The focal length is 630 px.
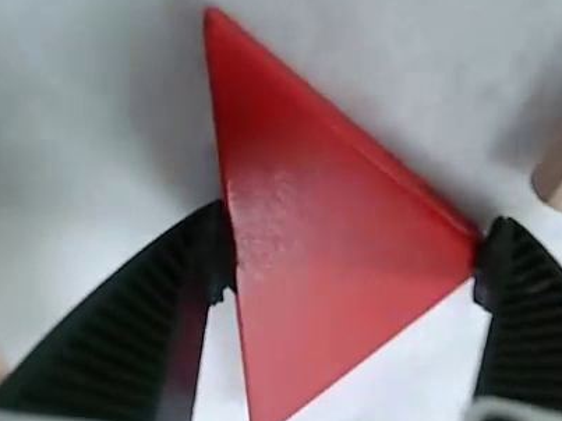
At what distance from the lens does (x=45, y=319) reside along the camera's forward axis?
152 millimetres

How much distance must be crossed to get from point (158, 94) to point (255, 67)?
20 mm

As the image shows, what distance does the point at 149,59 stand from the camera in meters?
0.115

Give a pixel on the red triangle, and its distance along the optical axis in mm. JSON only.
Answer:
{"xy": [327, 246], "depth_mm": 131}

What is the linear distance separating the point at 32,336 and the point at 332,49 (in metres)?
0.100

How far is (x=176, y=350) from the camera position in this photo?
0.100 m

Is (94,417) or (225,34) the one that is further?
(225,34)

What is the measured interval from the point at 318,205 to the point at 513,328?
4.4cm

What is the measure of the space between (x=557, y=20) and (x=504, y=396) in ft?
0.212

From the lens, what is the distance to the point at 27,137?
12.4 cm

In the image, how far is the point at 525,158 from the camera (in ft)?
0.403

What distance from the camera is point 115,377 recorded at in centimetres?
9.1

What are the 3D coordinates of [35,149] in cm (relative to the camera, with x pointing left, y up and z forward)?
(4.8, 1.2, 12.5)

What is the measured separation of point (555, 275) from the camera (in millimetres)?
108

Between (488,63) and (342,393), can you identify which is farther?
(342,393)

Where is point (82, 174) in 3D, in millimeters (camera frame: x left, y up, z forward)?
(40, 7, 128)

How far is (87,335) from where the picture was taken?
97mm
